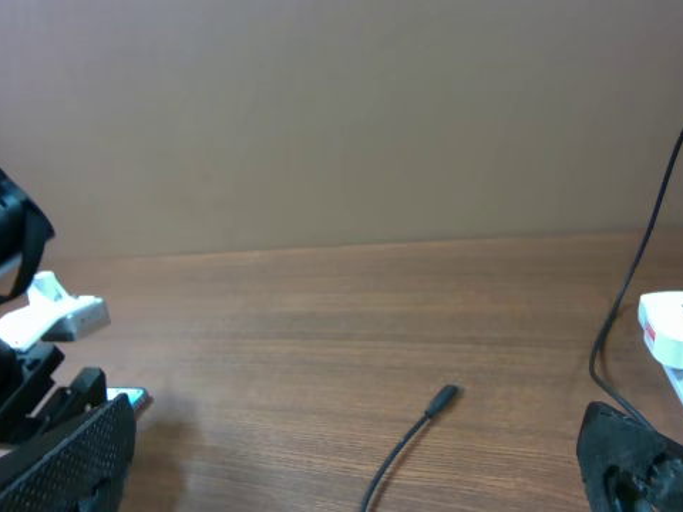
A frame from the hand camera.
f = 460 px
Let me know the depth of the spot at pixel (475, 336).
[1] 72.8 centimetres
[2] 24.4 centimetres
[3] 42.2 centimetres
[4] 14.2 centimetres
[3] 42.2 centimetres
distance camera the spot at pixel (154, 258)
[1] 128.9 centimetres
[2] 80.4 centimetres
[2] 80.4 centimetres
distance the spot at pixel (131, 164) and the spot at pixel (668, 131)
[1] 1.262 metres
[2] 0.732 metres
[2] 0.732 metres
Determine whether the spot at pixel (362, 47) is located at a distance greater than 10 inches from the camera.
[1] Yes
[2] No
[1] Yes
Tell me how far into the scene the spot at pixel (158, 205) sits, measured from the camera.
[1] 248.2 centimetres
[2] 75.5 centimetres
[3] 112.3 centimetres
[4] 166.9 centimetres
[2] 75.5 centimetres
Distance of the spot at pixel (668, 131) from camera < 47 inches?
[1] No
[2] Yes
[2] Yes
